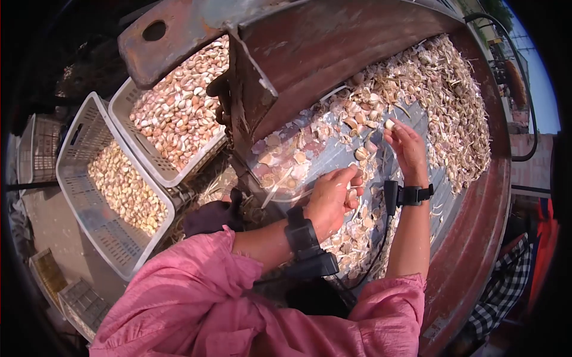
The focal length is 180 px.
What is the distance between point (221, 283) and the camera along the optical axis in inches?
7.45

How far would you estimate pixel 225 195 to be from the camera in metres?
0.672

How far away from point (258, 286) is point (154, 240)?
0.394 m

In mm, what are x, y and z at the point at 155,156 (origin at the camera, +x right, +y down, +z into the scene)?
(-379, -64, 429)

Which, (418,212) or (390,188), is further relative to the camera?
(390,188)

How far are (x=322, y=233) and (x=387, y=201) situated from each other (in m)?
0.184

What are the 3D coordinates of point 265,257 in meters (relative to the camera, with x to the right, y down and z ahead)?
(-0.027, 0.102, 0.218)

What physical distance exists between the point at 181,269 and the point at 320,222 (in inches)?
7.20

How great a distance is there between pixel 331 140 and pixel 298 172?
0.095m

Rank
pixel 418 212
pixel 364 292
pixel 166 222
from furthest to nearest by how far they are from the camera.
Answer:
pixel 166 222
pixel 364 292
pixel 418 212

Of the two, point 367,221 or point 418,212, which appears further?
point 367,221

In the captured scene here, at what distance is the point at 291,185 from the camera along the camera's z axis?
31.7 centimetres

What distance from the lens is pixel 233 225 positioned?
0.960 ft

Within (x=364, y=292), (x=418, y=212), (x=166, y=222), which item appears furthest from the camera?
(x=166, y=222)

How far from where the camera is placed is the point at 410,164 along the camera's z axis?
0.919ft

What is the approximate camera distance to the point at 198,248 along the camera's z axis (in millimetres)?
200

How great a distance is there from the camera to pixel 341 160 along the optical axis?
345 millimetres

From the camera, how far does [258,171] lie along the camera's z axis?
11.94 inches

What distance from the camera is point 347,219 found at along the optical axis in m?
0.345

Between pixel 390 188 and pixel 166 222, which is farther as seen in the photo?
pixel 166 222

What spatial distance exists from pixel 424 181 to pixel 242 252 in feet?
1.059

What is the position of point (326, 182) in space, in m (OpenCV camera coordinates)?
(0.059, 0.007, 0.260)

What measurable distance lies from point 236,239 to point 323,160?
209 millimetres
